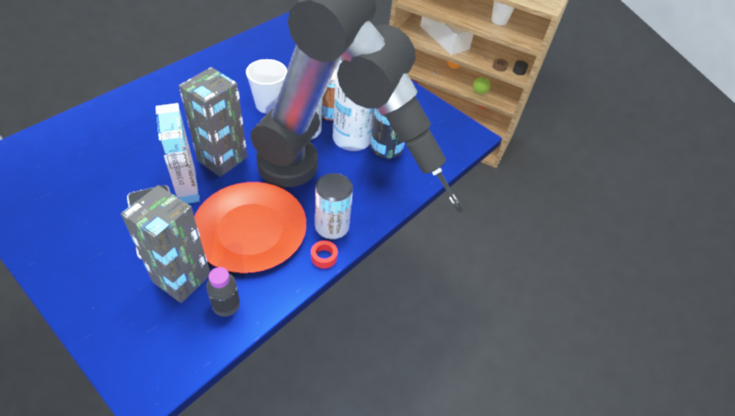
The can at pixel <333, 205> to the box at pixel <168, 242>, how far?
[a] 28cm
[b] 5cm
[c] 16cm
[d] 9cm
[a] 28cm
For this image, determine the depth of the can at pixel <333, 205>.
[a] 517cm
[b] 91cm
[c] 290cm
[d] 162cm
[b] 91cm
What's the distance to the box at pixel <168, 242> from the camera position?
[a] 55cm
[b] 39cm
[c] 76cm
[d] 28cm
[c] 76cm
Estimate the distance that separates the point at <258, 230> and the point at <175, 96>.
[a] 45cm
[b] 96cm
[a] 45cm
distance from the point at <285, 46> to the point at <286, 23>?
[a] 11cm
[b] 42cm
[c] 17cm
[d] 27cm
[a] 11cm
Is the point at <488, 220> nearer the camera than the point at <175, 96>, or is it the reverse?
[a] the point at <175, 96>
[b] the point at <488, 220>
[a] the point at <175, 96>
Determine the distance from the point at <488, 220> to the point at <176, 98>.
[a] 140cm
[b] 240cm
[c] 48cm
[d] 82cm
[a] 140cm
